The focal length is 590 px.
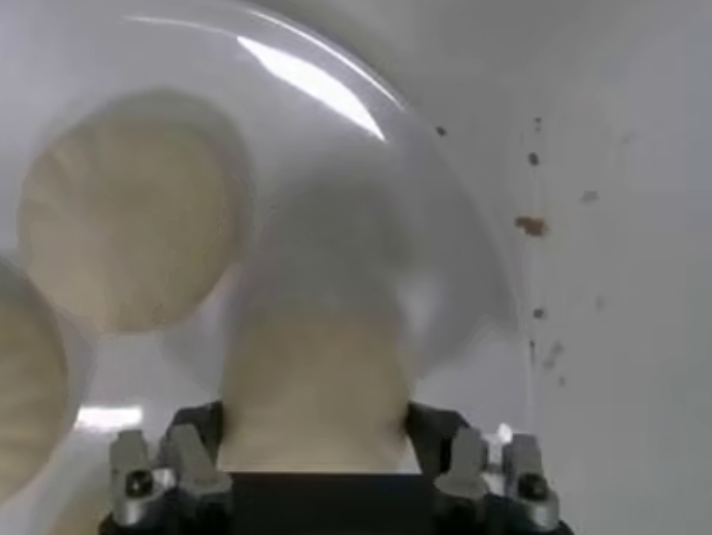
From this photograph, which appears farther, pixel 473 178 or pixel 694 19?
pixel 694 19

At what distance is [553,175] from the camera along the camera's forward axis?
0.279 meters

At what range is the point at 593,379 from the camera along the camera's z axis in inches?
11.12

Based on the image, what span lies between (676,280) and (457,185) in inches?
4.74

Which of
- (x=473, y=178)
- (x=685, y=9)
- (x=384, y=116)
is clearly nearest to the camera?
(x=384, y=116)

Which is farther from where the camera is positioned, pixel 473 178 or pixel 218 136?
pixel 473 178

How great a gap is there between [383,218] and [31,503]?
181 millimetres

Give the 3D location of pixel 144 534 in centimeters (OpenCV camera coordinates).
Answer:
(-5.0, 6.3, 13.5)

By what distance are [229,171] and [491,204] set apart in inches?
4.61

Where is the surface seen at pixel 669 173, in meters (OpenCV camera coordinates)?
(0.143, -0.043, 0.292)

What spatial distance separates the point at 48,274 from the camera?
206mm

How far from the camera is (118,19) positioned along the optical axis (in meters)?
0.211

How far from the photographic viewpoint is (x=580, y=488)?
0.280 metres

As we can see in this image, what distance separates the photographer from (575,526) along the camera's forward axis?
0.280m

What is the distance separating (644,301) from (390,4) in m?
0.177

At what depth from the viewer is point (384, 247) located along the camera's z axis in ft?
0.820

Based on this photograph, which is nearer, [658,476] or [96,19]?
[96,19]

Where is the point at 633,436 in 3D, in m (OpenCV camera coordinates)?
(0.126, 0.077, 0.287)

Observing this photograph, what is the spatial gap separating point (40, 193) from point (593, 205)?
235 mm

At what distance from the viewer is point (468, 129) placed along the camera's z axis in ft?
0.885

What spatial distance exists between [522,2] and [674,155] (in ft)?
0.327

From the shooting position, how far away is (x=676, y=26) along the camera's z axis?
0.963 ft

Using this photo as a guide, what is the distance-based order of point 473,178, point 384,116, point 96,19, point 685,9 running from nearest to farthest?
1. point 96,19
2. point 384,116
3. point 473,178
4. point 685,9
